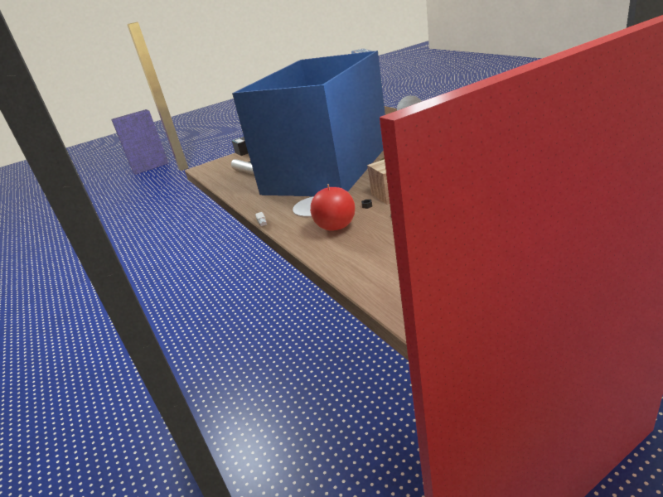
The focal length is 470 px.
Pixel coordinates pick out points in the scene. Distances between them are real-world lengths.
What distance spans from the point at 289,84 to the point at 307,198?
318 mm

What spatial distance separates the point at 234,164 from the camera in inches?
46.08

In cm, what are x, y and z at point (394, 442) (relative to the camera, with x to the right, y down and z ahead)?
(16.4, 50.3, 120.8)

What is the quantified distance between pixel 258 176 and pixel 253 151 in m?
0.054

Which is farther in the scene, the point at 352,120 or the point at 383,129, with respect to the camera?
the point at 352,120

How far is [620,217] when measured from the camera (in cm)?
65.0

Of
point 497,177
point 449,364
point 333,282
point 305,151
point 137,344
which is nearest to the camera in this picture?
point 137,344

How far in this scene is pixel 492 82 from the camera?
43.3 cm

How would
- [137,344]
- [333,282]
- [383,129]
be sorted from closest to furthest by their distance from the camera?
1. [137,344]
2. [383,129]
3. [333,282]

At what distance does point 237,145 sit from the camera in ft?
4.174

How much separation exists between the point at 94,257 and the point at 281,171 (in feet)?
2.261

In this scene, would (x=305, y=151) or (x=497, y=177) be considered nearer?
(x=497, y=177)

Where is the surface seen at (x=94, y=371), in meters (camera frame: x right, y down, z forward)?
(-0.844, 0.438, 1.660)

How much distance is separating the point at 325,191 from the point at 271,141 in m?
0.213

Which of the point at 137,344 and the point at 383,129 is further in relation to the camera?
the point at 383,129

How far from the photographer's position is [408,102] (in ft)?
4.041

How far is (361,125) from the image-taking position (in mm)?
998

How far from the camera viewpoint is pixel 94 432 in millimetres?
1413

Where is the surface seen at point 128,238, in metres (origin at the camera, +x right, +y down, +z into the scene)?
(-1.131, -0.058, 2.596)

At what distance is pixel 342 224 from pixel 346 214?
2.1 cm

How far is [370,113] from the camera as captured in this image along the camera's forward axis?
104.1 cm

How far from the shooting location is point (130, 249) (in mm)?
2464

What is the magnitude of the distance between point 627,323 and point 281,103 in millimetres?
728
